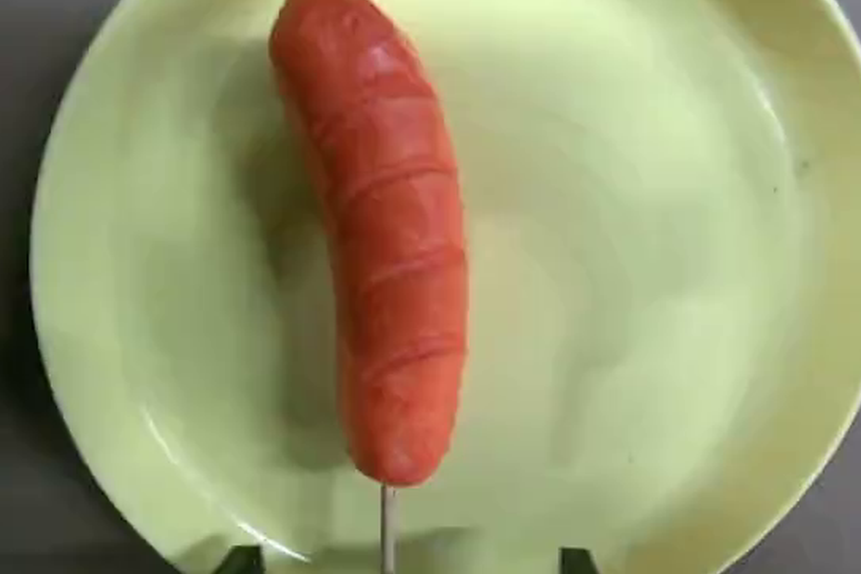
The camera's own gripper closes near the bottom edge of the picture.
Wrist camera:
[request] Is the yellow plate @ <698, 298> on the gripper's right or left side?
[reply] Right
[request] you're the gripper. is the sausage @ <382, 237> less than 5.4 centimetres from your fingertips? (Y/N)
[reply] N
